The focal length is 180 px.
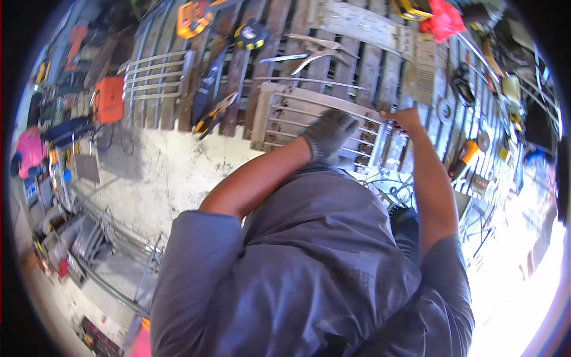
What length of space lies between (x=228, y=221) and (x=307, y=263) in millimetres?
135

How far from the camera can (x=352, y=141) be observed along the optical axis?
522mm

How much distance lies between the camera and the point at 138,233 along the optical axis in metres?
1.793

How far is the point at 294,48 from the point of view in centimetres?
40.8

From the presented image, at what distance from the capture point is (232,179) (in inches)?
13.63

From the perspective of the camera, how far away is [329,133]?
44.4 centimetres

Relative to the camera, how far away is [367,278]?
7.63 inches

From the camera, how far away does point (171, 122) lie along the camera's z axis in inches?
19.16

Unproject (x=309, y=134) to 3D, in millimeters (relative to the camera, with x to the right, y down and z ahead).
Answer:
(50, -120, 447)

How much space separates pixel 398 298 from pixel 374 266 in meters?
0.062

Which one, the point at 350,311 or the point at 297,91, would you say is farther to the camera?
the point at 297,91

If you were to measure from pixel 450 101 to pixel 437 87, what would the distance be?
10.0 cm

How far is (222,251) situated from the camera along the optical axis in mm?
215

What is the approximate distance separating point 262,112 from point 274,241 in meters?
0.350

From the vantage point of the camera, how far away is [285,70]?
0.445 metres

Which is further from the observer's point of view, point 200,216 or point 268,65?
point 268,65

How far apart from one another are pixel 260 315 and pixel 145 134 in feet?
6.085

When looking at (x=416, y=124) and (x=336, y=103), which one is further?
(x=336, y=103)

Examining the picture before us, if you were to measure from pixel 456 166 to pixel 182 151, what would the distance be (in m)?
1.903

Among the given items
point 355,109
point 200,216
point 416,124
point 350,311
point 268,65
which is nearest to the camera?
point 350,311

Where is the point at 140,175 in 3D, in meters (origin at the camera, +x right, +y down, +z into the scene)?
(-1.602, -0.072, 1.472)

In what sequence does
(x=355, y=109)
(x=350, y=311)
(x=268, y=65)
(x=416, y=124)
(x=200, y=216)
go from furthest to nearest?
(x=355, y=109), (x=268, y=65), (x=416, y=124), (x=200, y=216), (x=350, y=311)

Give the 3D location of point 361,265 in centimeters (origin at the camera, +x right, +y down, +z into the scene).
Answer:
(9.7, 11.2, 21.5)
